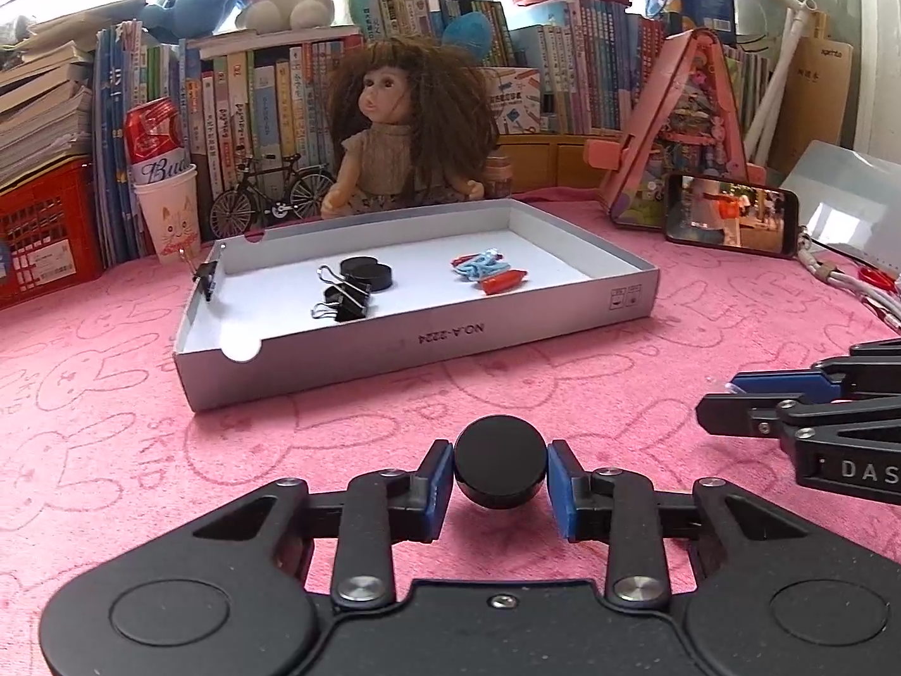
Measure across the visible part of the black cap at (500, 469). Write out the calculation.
Real size ≈ 3.1 cm
Opposite edges: (500, 415), (500, 509)
Apparent size = 509 - 415 = 94 px
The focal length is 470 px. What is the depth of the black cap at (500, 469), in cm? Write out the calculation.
Distance = focal length * real size / apparent size = 470 * 3.1 / 94 = 15.5 cm
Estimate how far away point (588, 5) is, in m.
0.592
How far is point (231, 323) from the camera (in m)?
0.288
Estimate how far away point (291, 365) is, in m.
0.220
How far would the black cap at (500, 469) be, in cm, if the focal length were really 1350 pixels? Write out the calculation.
Distance = focal length * real size / apparent size = 1350 * 3.1 / 94 = 44.5 cm
